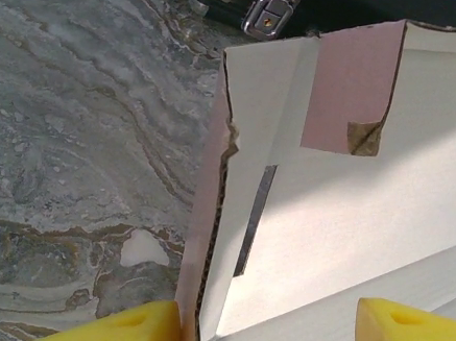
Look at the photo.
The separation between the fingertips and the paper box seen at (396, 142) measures 8.9 centimeters.
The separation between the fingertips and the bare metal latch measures 22.3 centimeters.
